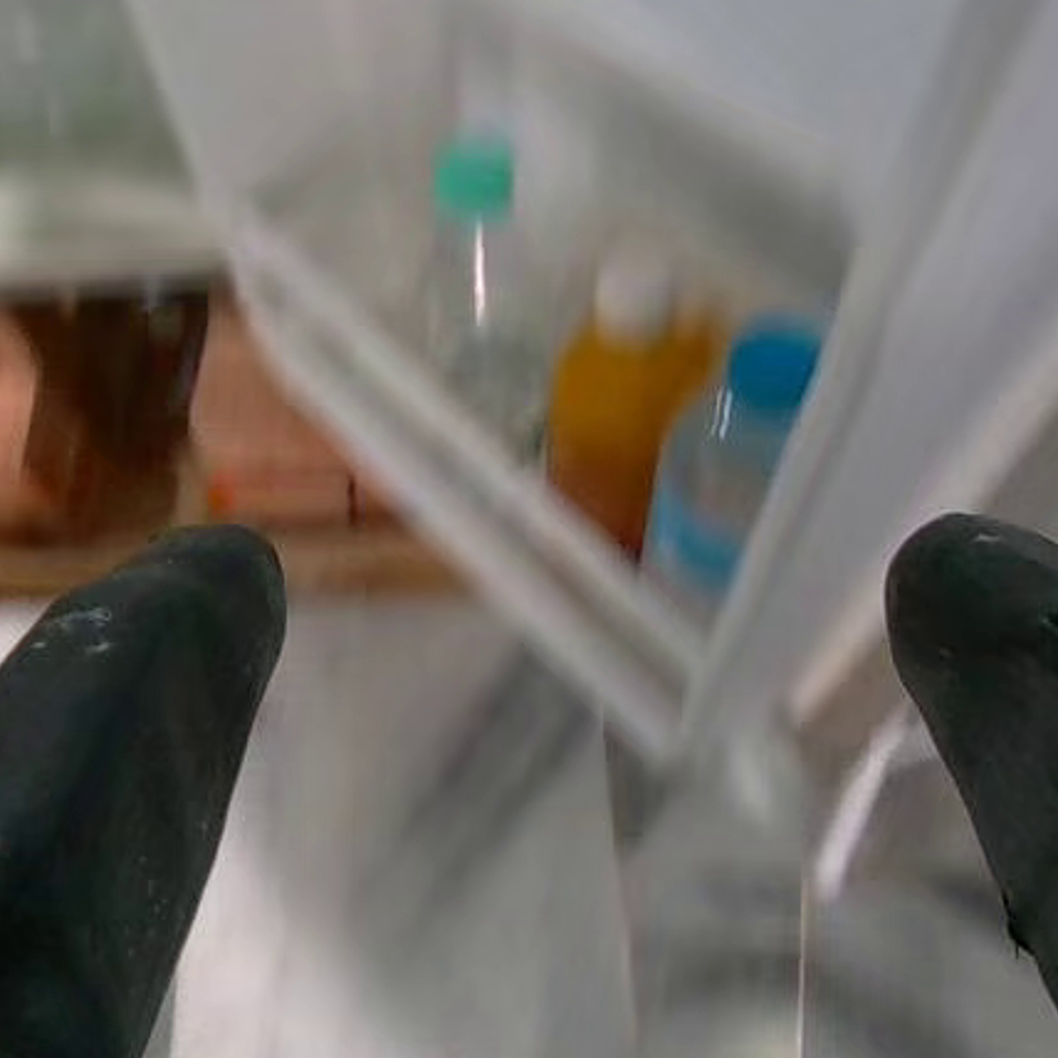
Q1. How distant is the green cap at pixel 470,184 from the orange bottle at pixel 609,414?
A1. 0.098 m

Q2. How far should the jaws open to grab the green cap at pixel 470,184?
A2. 0.029 m

Q3. If I'm looking through this camera, how far away is the orange bottle at pixel 609,414?
A3. 0.383 m

